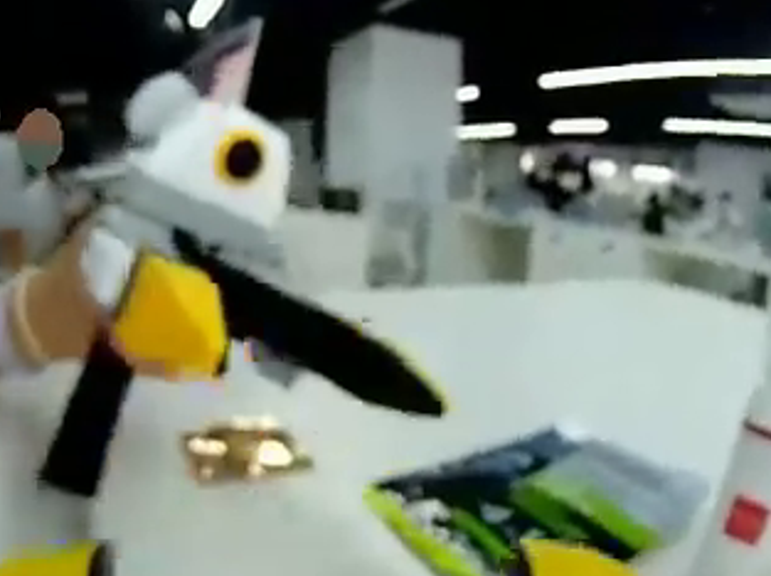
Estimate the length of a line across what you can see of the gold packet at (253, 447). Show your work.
True span ≈ 6.3 cm
Opposite edges: (186, 455), (299, 443)
Span in pixels = √((299 - 186)² + (455 - 443)²) = 114 px
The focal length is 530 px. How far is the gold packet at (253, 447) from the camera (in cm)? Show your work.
Depth = focal length × true span / span in pixels = 530 × 6.3 / 114 = 29.3 cm
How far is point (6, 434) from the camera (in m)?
0.28
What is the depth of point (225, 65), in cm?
84.4
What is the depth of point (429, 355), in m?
0.45
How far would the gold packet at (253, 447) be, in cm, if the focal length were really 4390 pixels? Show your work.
Depth = focal length × true span / span in pixels = 4390 × 6.3 / 114 = 242.6 cm
